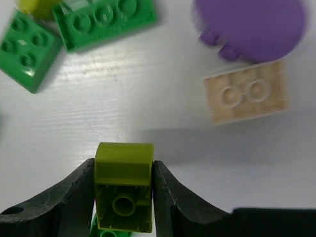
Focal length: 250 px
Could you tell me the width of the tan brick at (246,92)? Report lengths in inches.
Something like 1.3 inches.
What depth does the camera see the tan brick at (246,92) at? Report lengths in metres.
It's roughly 0.160 metres from the lens.
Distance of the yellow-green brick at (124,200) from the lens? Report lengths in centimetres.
Roughly 14.3 centimetres.
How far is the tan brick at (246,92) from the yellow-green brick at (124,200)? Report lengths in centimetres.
Close to 10.3 centimetres.
